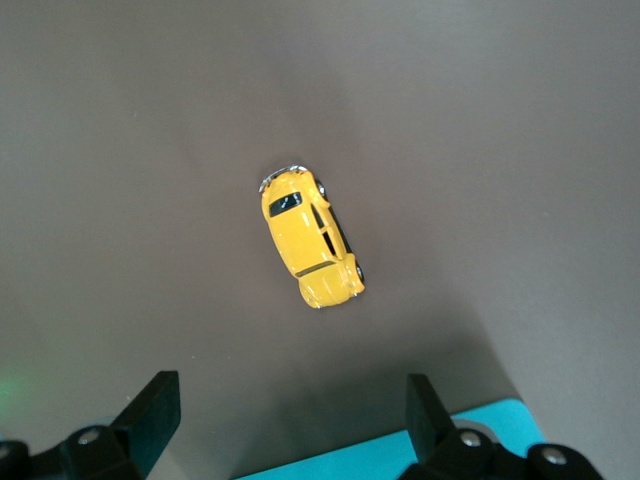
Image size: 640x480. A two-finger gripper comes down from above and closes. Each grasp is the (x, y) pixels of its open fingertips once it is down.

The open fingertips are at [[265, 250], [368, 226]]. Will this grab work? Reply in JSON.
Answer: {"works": true}

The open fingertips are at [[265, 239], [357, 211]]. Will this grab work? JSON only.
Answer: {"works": true}

